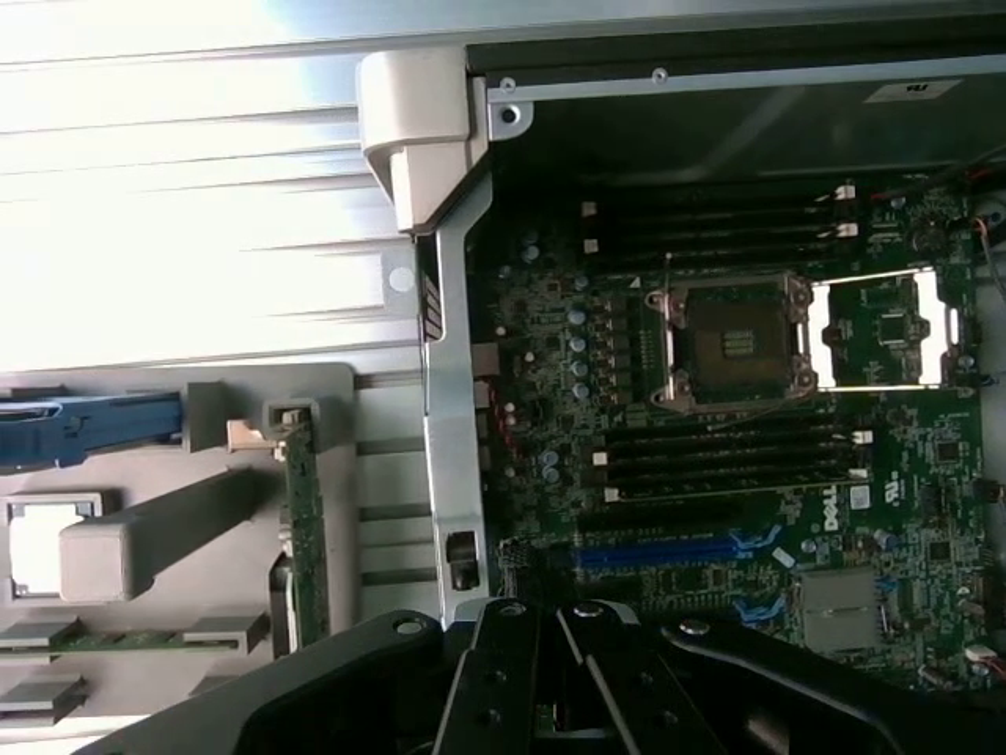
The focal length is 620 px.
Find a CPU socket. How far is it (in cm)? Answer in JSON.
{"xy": [734, 331], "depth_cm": 35.0}
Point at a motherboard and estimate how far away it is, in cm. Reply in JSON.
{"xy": [728, 376], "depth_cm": 35.1}
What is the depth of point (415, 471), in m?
0.37
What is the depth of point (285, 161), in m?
0.37
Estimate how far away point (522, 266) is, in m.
0.35
